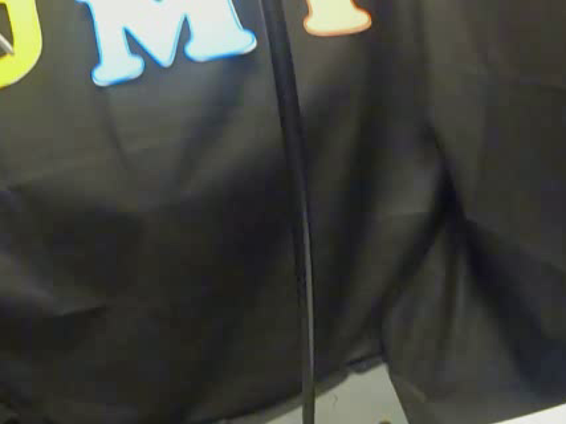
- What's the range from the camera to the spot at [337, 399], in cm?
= 123
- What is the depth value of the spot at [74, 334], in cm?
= 95
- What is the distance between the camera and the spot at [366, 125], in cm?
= 96
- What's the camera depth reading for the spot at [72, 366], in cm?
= 98
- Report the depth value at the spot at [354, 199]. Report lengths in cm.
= 101
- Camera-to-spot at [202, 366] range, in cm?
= 107
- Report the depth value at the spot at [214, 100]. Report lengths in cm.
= 87
